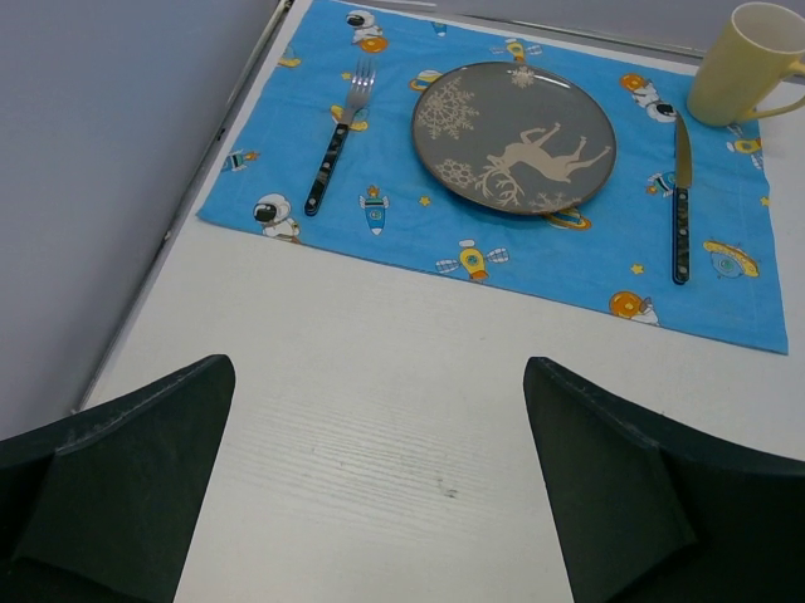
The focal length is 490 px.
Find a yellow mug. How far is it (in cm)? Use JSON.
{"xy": [742, 63], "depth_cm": 48.3}
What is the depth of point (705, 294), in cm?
45.0
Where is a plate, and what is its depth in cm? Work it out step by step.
Pixel: (513, 136)
Edge pixels: (415, 105), (611, 170)
Apparent size = √((611 − 415)² + (170 − 105)²) = 206 px
Actual size ≈ 21.3 cm
Distance = focal length × actual size ÷ apparent size = 490 × 21.3 ÷ 206 = 50.7 cm
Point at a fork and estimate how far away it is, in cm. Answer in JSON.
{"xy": [333, 145], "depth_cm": 50.2}
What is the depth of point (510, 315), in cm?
43.2
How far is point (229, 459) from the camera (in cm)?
36.8
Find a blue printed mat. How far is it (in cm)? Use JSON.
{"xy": [591, 270], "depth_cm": 45.6}
